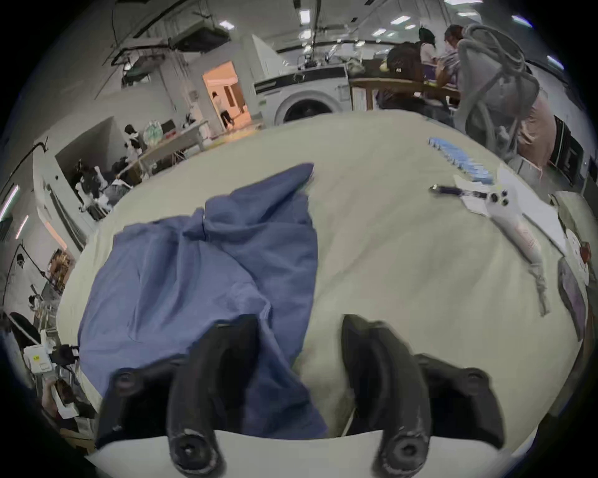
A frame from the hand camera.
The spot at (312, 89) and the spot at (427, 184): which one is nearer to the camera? spot at (427, 184)
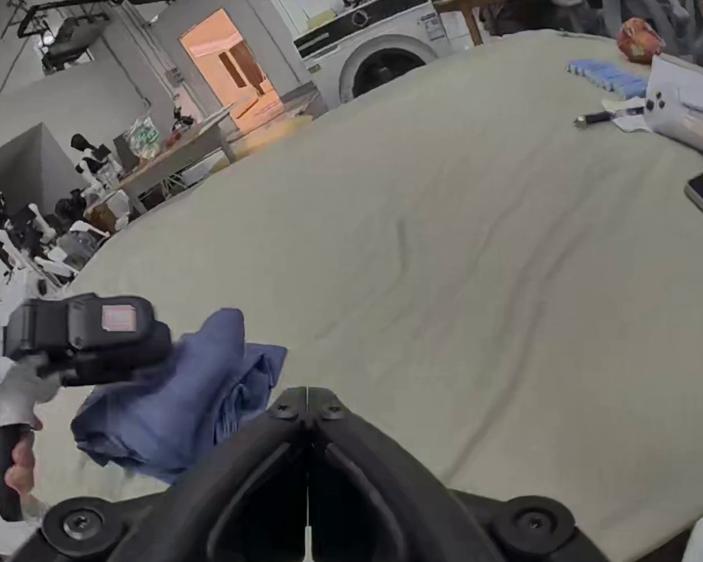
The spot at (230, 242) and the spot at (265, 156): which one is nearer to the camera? spot at (230, 242)
